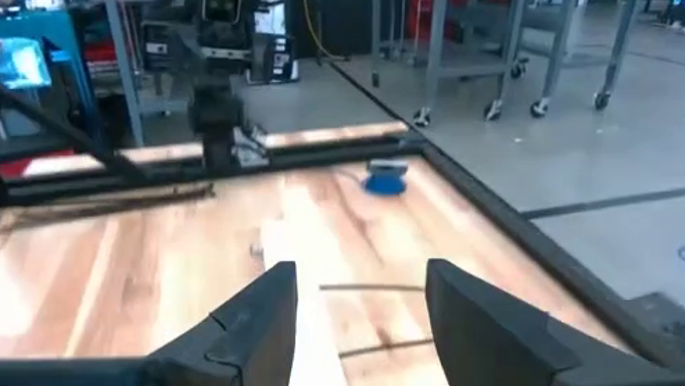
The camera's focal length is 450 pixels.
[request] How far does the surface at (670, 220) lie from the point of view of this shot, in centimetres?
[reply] 214.2 centimetres.
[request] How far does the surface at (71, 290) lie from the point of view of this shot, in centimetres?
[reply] 51.6 centimetres.
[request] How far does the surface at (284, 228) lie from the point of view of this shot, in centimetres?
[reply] 63.5 centimetres.
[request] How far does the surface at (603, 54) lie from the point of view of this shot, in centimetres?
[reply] 367.3 centimetres.
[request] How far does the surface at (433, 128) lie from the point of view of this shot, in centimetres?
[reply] 311.0 centimetres.
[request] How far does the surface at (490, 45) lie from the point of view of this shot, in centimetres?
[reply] 377.6 centimetres.
